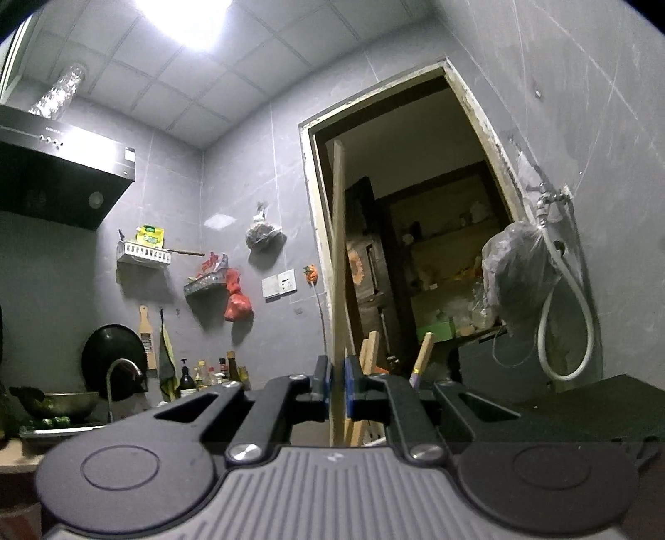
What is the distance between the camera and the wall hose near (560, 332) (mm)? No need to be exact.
Approximately 677 millimetres.
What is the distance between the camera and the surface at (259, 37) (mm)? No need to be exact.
Approximately 987 millimetres.
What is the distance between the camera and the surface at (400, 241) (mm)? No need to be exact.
Approximately 2177 millimetres.
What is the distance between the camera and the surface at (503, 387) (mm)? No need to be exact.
Approximately 1021 millimetres.
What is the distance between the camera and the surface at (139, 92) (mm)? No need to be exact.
Approximately 1043 millimetres.
